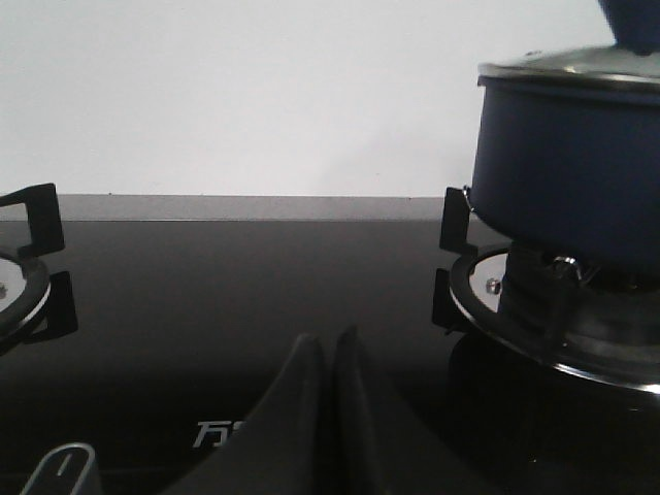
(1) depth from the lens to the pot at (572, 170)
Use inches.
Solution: 9.5 inches
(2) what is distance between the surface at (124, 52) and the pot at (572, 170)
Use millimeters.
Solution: 427 millimeters
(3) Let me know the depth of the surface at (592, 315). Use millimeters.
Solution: 272 millimeters
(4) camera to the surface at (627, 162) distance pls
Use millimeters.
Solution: 226 millimeters
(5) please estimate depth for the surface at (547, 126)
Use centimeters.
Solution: 24.4 centimeters
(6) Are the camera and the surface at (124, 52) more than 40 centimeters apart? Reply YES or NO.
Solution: YES
